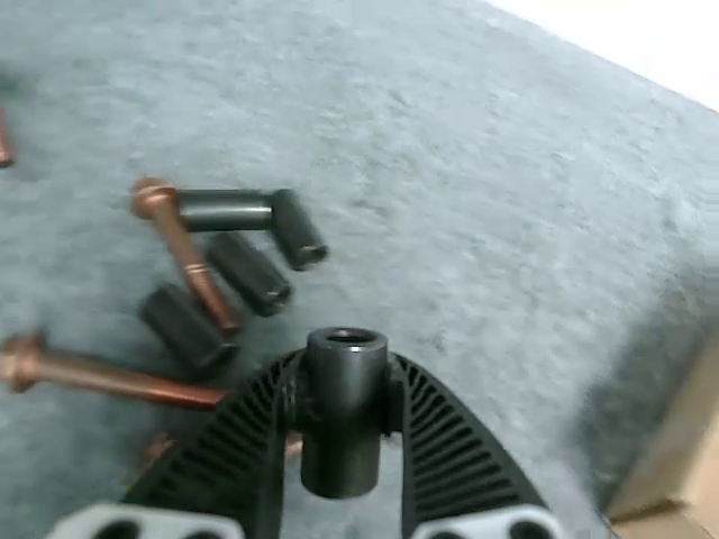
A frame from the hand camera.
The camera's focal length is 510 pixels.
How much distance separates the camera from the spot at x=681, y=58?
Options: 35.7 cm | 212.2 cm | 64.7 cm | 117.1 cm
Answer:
35.7 cm
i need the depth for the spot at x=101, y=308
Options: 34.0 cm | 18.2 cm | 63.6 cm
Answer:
18.2 cm
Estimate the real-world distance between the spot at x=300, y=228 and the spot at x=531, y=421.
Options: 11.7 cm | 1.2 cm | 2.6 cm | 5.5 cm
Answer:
11.7 cm
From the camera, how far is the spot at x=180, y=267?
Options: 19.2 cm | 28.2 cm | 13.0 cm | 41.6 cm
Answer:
19.2 cm
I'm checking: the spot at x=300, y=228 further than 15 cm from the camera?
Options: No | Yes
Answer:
Yes
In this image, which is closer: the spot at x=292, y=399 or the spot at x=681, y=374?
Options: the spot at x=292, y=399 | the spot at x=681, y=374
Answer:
the spot at x=292, y=399
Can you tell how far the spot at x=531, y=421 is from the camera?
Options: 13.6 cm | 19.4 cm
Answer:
19.4 cm
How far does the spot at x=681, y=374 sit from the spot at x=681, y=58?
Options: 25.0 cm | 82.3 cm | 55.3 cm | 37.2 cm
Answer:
25.0 cm
